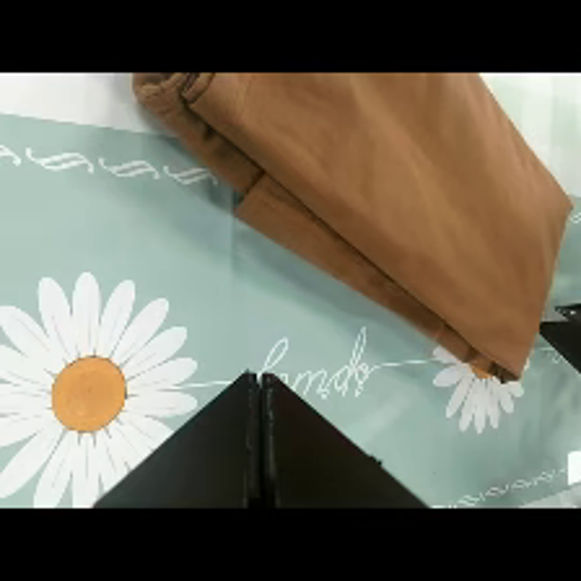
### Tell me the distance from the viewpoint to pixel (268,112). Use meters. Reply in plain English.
Pixel (268,112) is at a depth of 0.305 m.

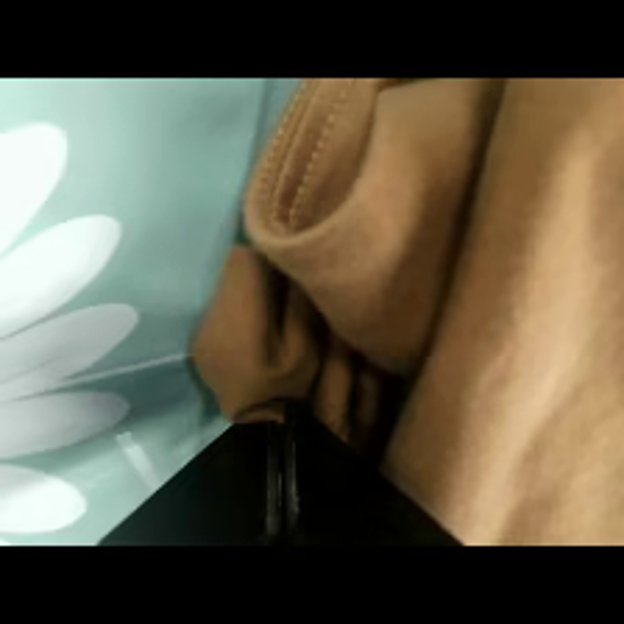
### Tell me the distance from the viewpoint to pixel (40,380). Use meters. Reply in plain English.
Pixel (40,380) is at a depth of 0.121 m.

